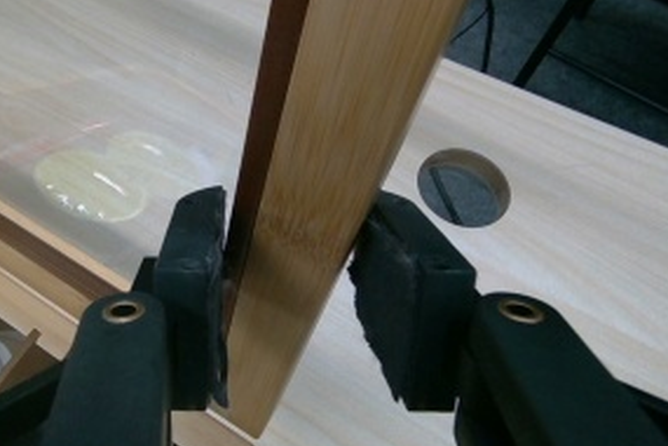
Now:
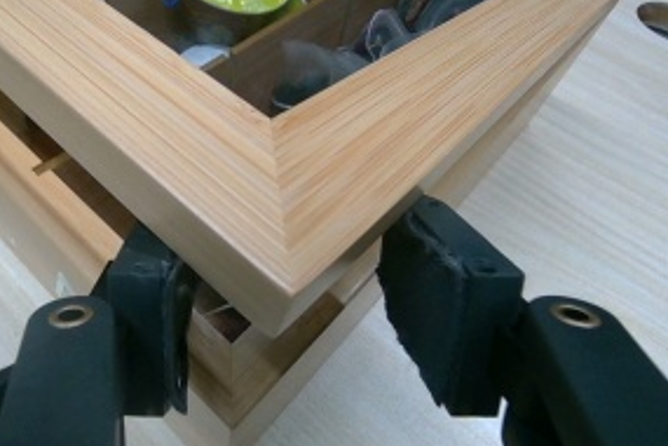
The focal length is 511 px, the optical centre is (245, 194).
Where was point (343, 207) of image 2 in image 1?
out of view
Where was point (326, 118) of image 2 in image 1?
out of view
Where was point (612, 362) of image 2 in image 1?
on the gripper
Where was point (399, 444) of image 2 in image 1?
out of view
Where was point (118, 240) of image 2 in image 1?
out of view
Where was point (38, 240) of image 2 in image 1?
out of view
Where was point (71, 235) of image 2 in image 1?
out of view
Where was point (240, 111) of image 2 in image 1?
out of view
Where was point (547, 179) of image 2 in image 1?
out of view
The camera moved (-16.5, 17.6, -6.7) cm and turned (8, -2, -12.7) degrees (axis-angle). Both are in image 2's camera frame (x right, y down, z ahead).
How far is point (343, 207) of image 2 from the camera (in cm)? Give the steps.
Same point in image 1: out of view, so can't triangulate
Depth by eye ≈ 7.6 cm
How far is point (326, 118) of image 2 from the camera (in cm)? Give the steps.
Same point in image 1: out of view, so can't triangulate
Depth by eye ≈ 8.9 cm
